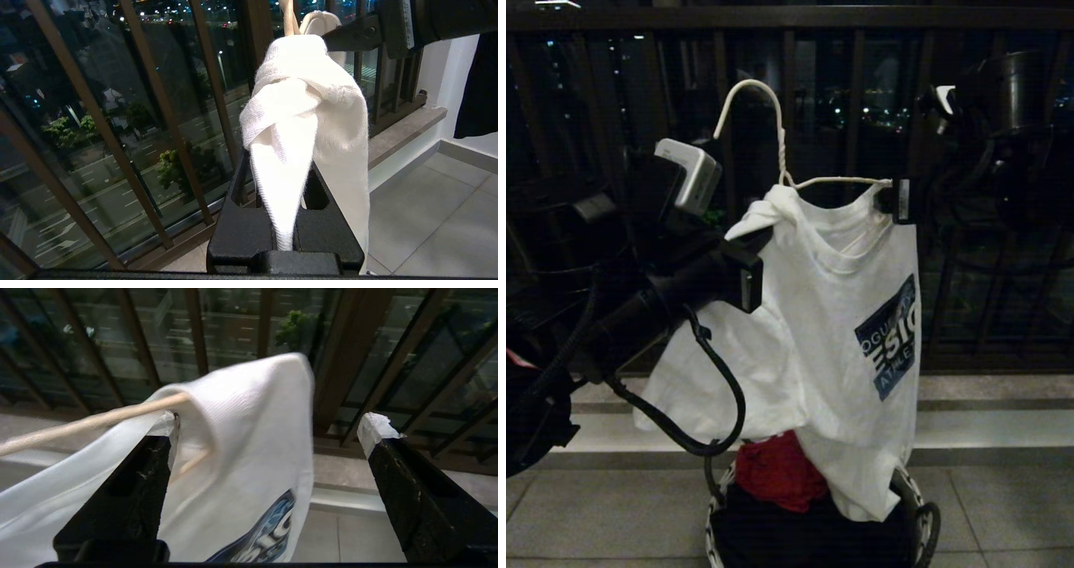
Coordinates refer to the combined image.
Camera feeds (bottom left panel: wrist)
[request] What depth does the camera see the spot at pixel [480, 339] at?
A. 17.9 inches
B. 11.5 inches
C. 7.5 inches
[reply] A.
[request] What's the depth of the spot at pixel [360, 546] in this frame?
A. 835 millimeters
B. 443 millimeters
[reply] A.
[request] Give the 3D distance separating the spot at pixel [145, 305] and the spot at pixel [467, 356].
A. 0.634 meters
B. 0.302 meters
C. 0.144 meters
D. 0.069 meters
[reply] A.
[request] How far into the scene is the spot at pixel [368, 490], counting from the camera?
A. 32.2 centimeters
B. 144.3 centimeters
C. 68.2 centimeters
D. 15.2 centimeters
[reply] C.
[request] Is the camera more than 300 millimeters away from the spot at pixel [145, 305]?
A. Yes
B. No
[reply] A.
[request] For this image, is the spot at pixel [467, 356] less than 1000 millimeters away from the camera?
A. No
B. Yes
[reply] B.
